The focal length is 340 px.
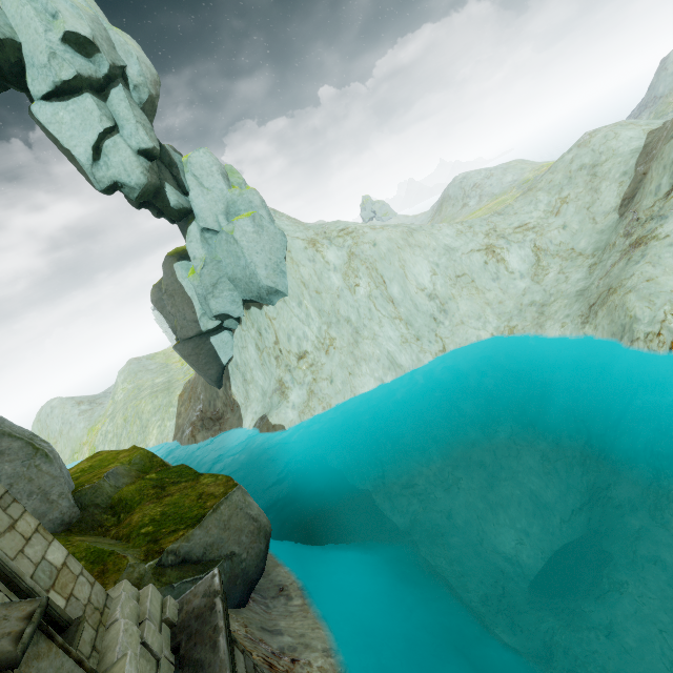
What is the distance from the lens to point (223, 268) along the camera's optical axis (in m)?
24.5

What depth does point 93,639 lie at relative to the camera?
4.48m

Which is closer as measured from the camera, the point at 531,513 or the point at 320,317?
the point at 531,513

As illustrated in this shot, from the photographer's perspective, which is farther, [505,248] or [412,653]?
[505,248]

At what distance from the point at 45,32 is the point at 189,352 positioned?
20.1 metres

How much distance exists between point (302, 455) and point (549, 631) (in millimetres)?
14585

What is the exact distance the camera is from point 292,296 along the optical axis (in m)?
24.8

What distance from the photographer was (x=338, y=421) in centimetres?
2239

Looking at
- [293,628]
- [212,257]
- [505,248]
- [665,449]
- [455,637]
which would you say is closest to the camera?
[293,628]

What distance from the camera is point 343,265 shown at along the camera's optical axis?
79.5ft

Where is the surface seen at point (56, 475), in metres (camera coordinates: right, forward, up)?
(-8.22, 9.88, -4.09)

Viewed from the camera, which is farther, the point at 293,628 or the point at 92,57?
the point at 92,57

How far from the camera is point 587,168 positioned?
2045 centimetres

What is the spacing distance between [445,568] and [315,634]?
7.73 m

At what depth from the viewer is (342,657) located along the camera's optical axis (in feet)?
30.2

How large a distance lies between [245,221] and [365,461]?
1780 cm

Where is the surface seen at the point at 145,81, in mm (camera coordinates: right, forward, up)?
(-11220, 19781, 14990)

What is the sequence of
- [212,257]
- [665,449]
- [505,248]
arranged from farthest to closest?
[212,257] → [505,248] → [665,449]

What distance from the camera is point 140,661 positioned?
460 centimetres

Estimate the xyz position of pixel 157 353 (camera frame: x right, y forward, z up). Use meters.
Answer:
(-29.14, 54.69, -2.82)

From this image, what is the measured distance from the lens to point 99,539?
29.3 ft

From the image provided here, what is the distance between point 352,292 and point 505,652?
18.9m

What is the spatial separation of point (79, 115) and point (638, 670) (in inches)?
1270
